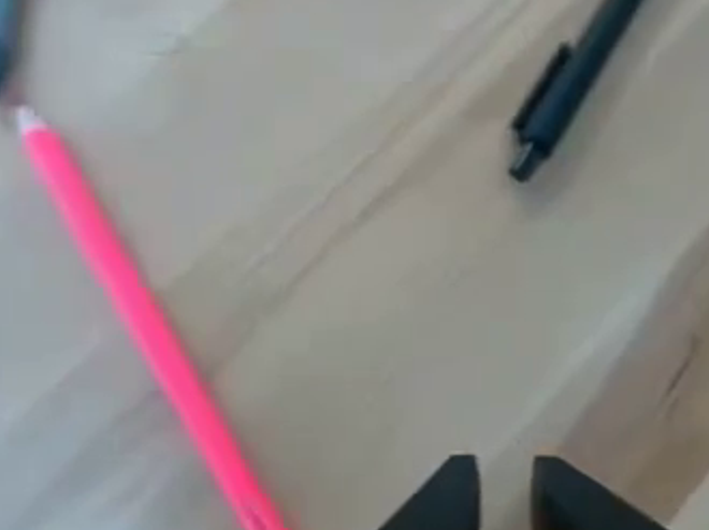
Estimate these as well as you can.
Operator: In a 1x2 grid whose cells are indexed by increasing x, which cell contains the pink pencil at (157,333), column 0 or column 1?
Robot: column 0
Operator: In the camera's view, which direction should the gripper travel to get farther from the pink pencil at (157,333), right or left?
Robot: right
Operator: Which direction, right or left, would a camera pan that heads away from the black pen at (576,76)?
Robot: left
